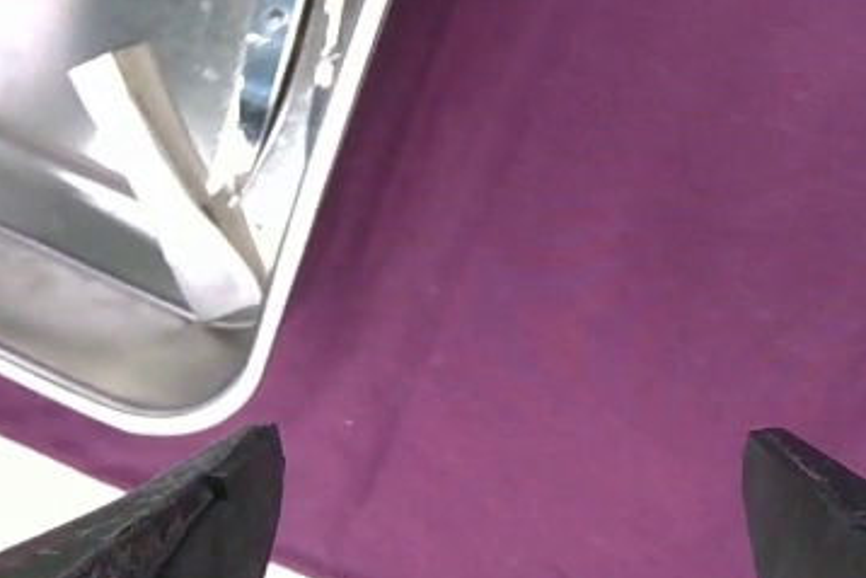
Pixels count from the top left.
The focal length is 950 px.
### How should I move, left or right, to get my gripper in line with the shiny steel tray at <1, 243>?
Left.

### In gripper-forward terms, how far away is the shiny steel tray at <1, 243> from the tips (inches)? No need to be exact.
About 4 in.

